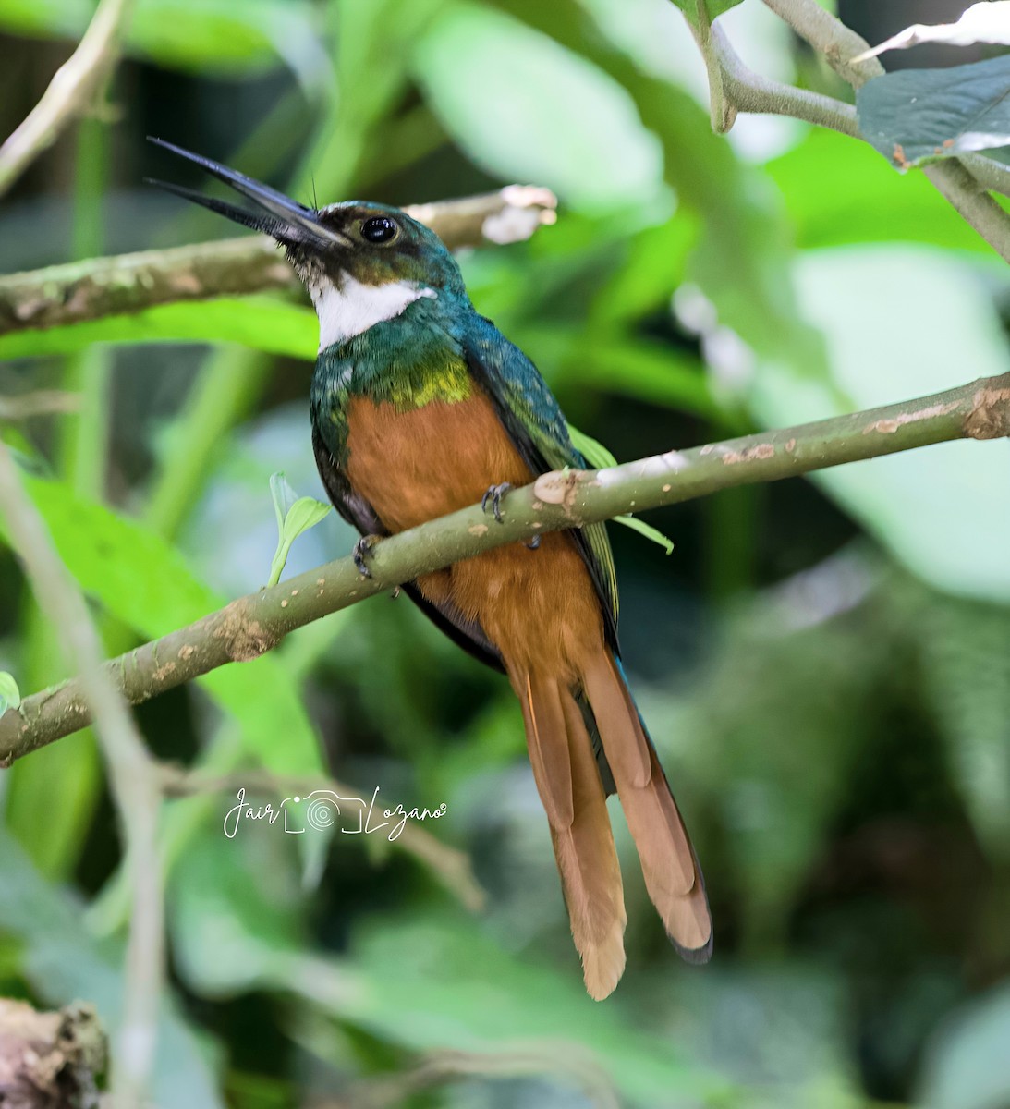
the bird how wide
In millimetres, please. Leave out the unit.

64

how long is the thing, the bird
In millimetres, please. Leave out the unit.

254

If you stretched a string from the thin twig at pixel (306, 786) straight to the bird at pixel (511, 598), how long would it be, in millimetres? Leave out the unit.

115

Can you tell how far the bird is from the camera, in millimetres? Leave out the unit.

517

